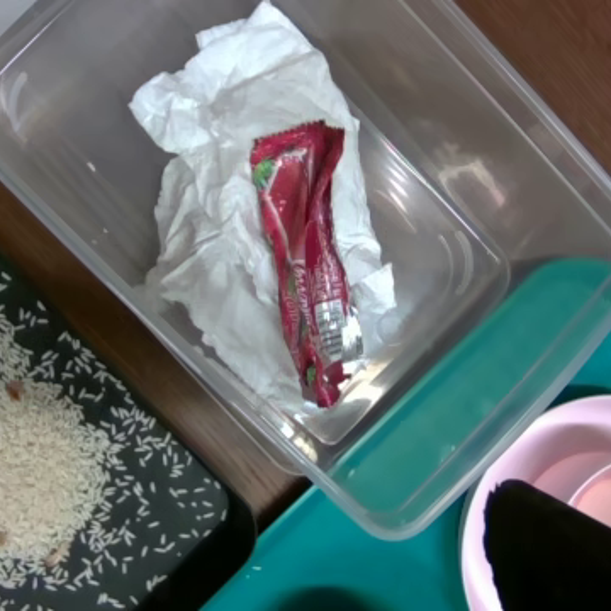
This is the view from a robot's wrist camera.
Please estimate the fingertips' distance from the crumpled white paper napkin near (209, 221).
19.6 cm
